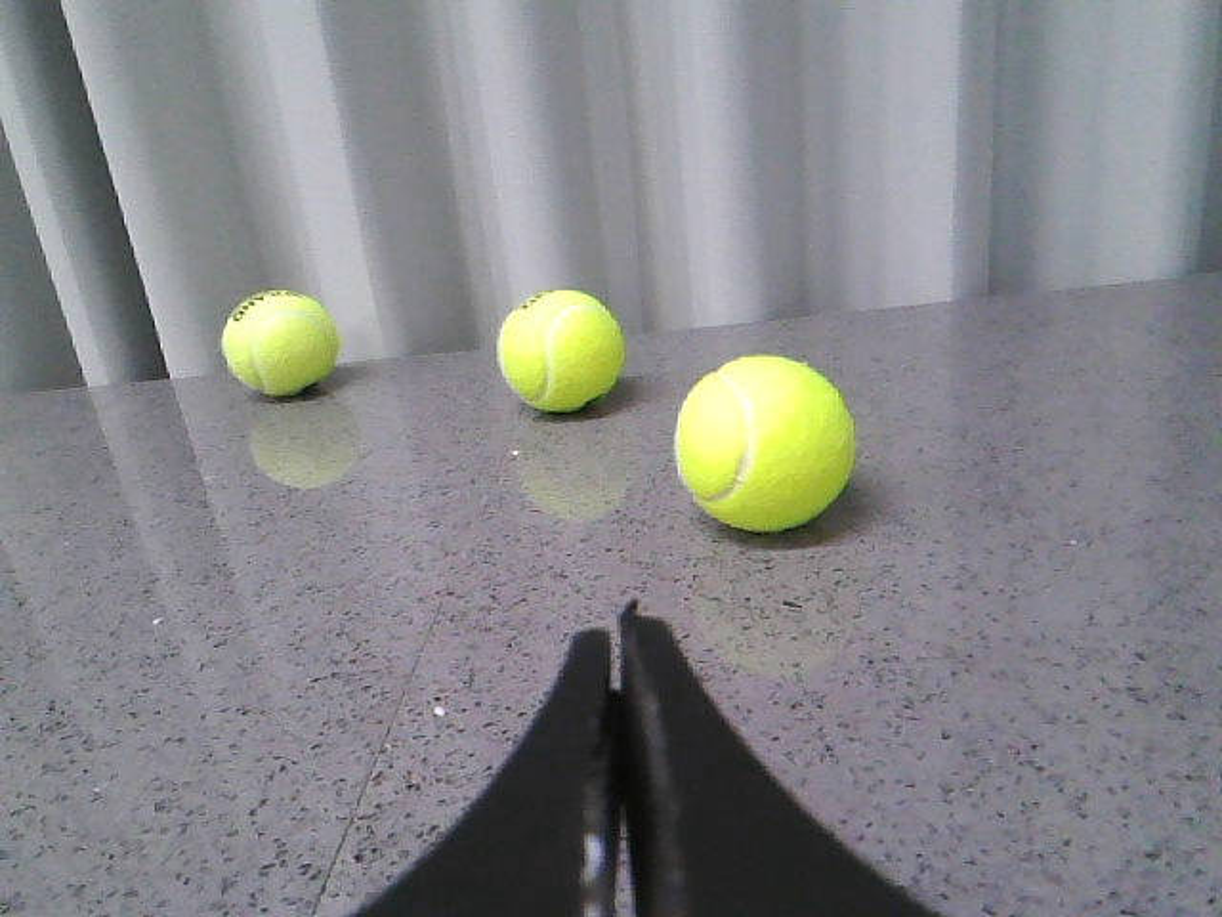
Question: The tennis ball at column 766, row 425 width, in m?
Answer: 0.065 m

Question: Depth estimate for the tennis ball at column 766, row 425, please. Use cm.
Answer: 32.7 cm

